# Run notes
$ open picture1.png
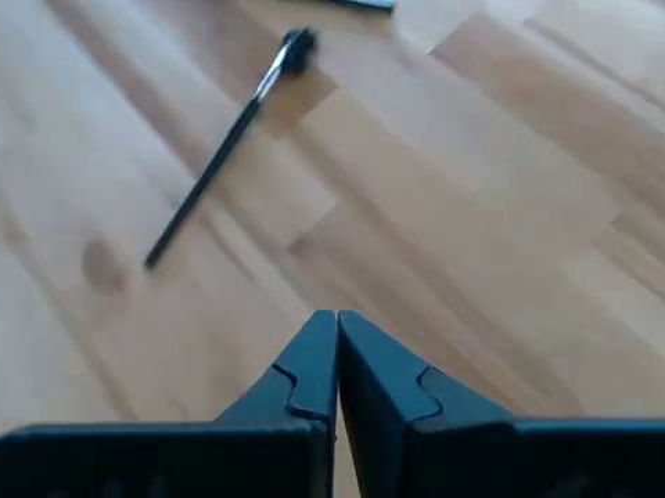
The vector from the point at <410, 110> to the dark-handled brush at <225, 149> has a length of 0.094 m.
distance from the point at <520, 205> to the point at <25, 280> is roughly 0.239 m
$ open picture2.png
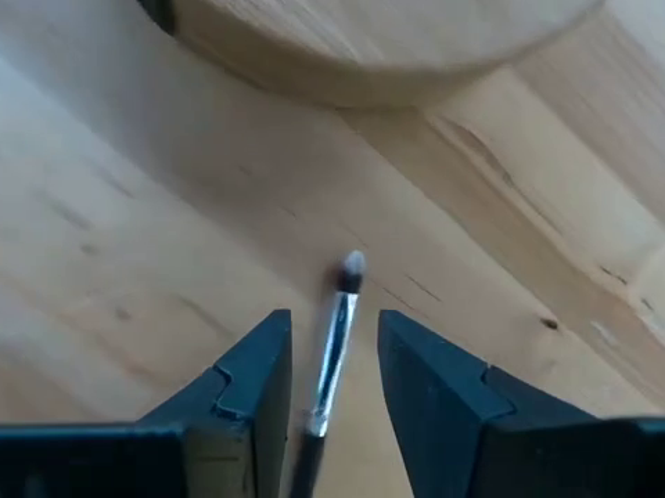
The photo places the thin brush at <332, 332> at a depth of 0.122 m.
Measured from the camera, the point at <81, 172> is 0.103 m away.
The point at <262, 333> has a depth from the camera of 0.089 m.
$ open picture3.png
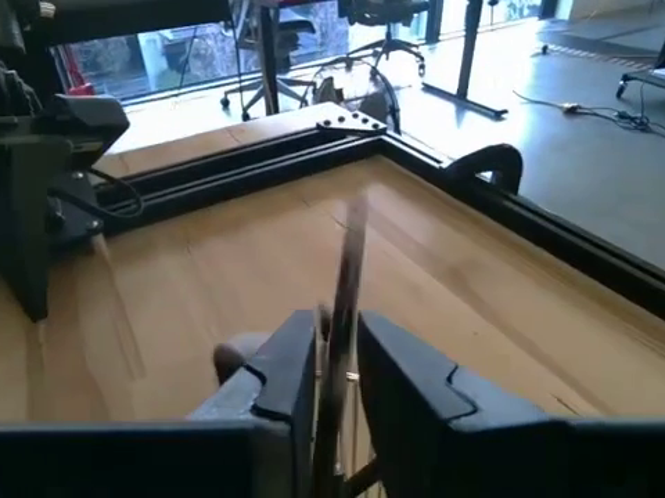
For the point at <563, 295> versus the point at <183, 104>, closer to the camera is the point at <563, 295>.
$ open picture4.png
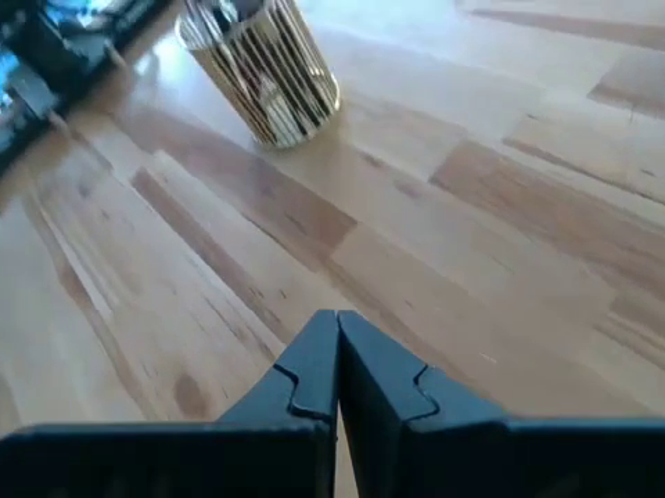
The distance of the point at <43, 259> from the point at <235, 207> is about 0.214 m.
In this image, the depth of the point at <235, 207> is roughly 0.335 m.
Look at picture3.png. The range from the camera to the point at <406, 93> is 3.294 m.
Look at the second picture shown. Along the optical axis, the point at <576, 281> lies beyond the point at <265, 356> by 0.062 m.
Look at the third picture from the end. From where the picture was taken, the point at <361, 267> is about 0.122 m away.
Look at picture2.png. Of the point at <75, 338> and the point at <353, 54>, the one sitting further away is the point at <75, 338>.
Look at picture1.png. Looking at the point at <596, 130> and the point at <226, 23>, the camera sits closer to the point at <596, 130>.
